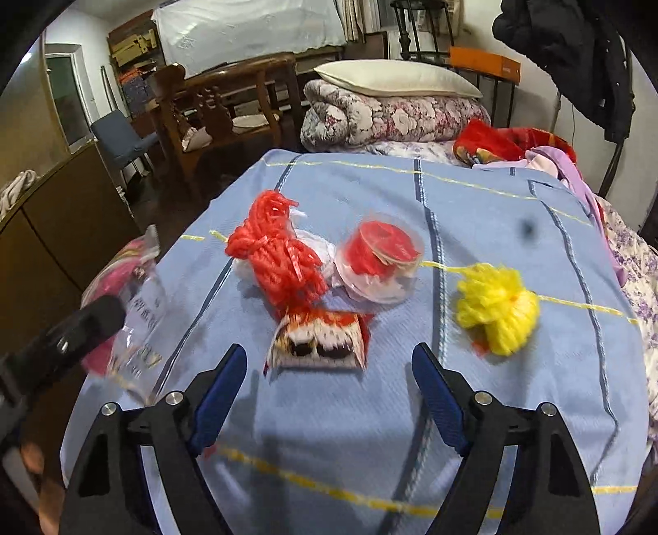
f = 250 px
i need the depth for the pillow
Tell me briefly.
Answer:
The pillow sits 68.8 centimeters from the camera.
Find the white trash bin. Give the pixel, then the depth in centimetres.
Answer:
There isn't a white trash bin in this view.
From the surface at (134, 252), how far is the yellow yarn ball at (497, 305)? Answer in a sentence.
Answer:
The distance separating the surface at (134, 252) and the yellow yarn ball at (497, 305) is roughly 18.8 centimeters.
